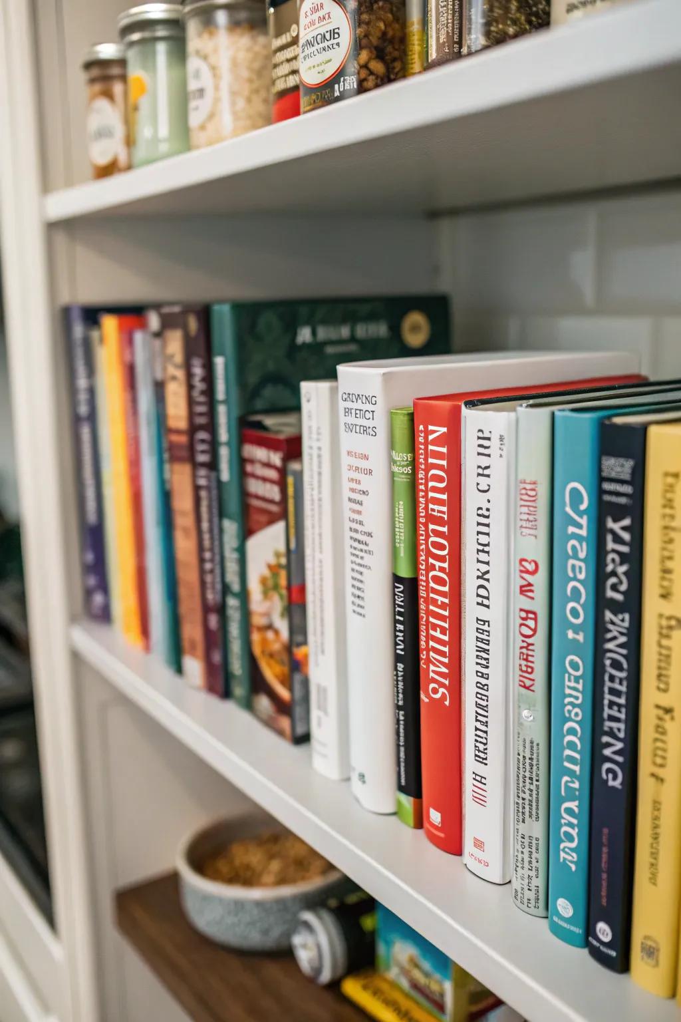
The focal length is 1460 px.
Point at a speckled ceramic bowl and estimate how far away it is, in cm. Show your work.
Position in the image: (239, 901)
Endpoints: (177, 861), (294, 918)
Size in the image = √((294 − 177)² + (918 − 861)²) = 130 px
Actual size ≈ 10.1 cm
Depth = focal length × actual size / size in the image = 1460 × 10.1 / 130 = 113.4 cm
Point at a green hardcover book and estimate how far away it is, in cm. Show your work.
Position in the image: (406, 613)
Endpoints: (402, 408), (411, 825)
Size in the image = √((411 − 402)² + (825 − 408)²) = 417 px
Actual size ≈ 23.6 cm
Depth = focal length × actual size / size in the image = 1460 × 23.6 / 417 = 82.6 cm
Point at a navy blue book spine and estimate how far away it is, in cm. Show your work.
Position in the image: (617, 691)
Endpoints: (612, 969), (621, 425)
Size in the image = √((621 − 612)² + (969 − 425)²) = 544 px
Actual size ≈ 26.7 cm
Depth = focal length × actual size / size in the image = 1460 × 26.7 / 544 = 71.7 cm
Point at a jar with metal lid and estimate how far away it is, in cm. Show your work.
Position in the image: (106, 110)
Endpoints: (104, 43), (108, 175)
Size in the image = √((108 − 104)² + (175 − 43)²) = 132 px
Actual size ≈ 9.9 cm
Depth = focal length × actual size / size in the image = 1460 × 9.9 / 132 = 109.5 cm
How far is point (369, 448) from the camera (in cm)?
82.4
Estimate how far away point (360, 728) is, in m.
0.863
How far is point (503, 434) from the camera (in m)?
0.746
